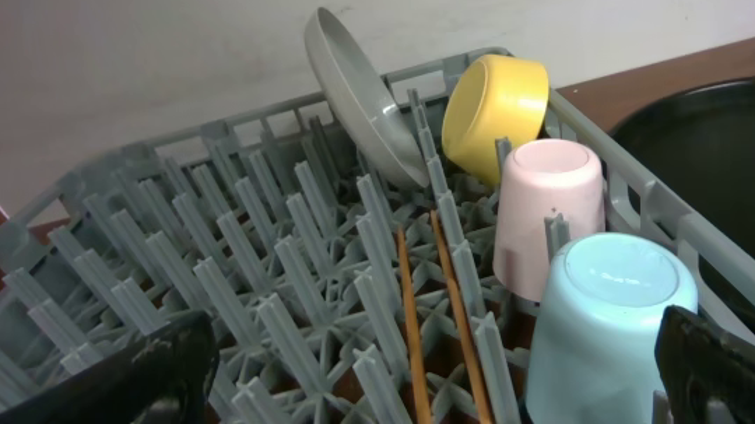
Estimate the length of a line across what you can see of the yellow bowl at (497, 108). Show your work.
Real span ~ 10.7 cm
Edges: (466, 171), (522, 59)
Apparent span = sqrt((522 - 466)**2 + (171 - 59)**2) = 125 px
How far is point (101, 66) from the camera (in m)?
0.550
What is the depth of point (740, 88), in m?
0.478
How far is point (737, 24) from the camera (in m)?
0.619
